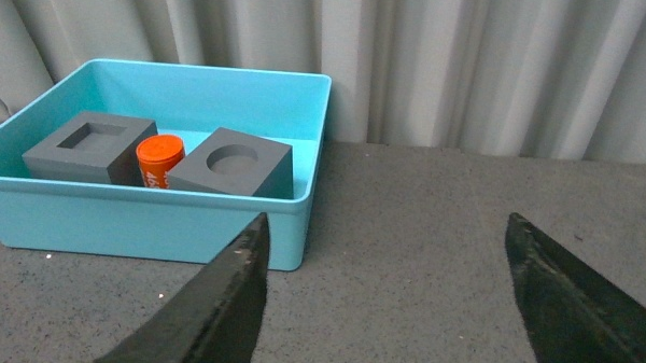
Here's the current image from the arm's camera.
> Do you need to move left to be aligned with the orange cylinder?
Yes
> What is the forward (approach-axis) distance from the jaw tips to the orange cylinder (cm)? Roughly is fine. Leave out the unit.
28
